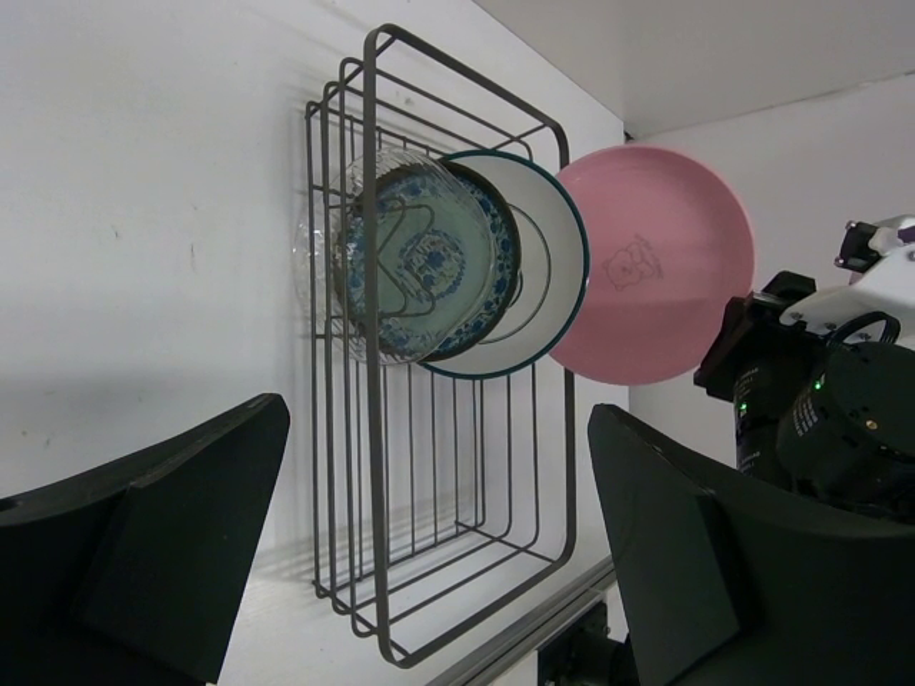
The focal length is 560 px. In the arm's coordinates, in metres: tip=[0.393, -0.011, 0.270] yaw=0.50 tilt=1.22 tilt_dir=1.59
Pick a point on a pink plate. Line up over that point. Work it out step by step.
Pink plate: at (668, 227)
Where the gripper would land: (84, 402)
Offset right in the picture ≈ 0.351 m
Offset up in the picture ≈ 0.149 m
Picture right, in the arm's axes = (cos(yaw), sin(yaw)) = (cos(0.50), sin(0.50)) = (0.878, 0.479)
Picture up, in the arm's axes = (-sin(yaw), cos(yaw)) = (-0.479, 0.878)
Move = offset right * picture right + offset up * picture up = 0.351 * (0.878, 0.479) + 0.149 * (-0.479, 0.878) = (0.237, 0.299) m
Goal = tip + move = (0.393, -0.011) + (0.237, 0.299) = (0.630, 0.288) m
Distance to move = sqrt(0.237^2 + 0.299^2) = 0.382 m
Lined up to begin with (within 0.02 m)? 0.382 >= 0.02, so no
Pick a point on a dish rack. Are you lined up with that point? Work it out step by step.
Dish rack: at (443, 478)
Where the gripper would land: (84, 402)
Offset right in the picture ≈ 0.317 m
Offset up in the picture ≈ -0.072 m
Picture right, in the arm's axes = (cos(yaw), sin(yaw)) = (cos(0.50), sin(0.50)) = (0.878, 0.479)
Picture up, in the arm's axes = (-sin(yaw), cos(yaw)) = (-0.479, 0.878)
Move = offset right * picture right + offset up * picture up = 0.317 * (0.878, 0.479) + (-0.072) * (-0.479, 0.878) = (0.313, 0.089) m
Goal = tip + move = (0.393, -0.011) + (0.313, 0.089) = (0.706, 0.078) m
Distance to move = sqrt(0.313^2 + 0.089^2) = 0.325 m
Lined up (within 0.02 m)? 0.325 >= 0.02, so no
